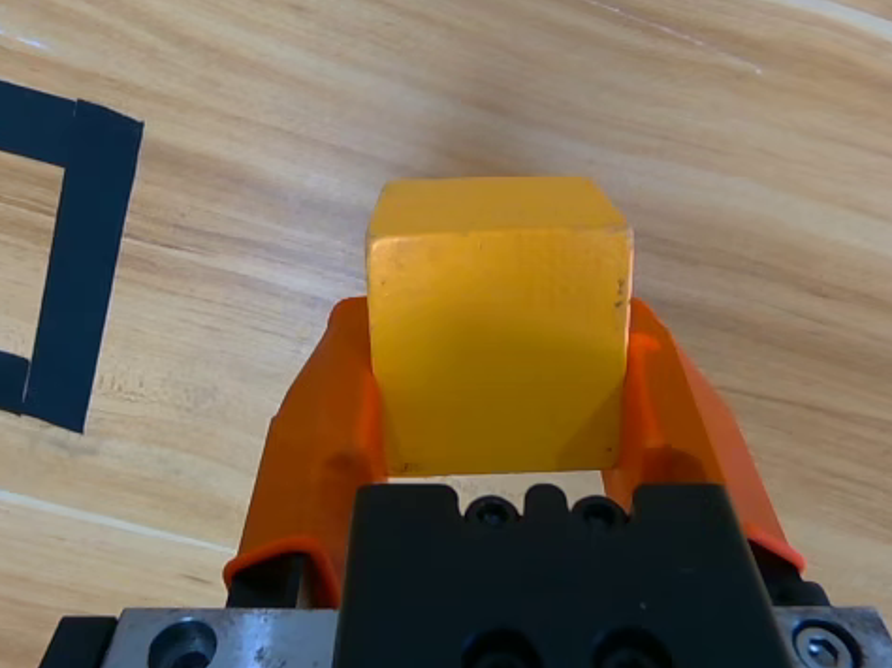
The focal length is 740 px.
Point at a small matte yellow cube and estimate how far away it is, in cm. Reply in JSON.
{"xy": [501, 277], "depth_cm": 10.7}
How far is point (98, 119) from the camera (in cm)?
21.2
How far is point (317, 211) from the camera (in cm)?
22.0
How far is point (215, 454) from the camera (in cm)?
23.8
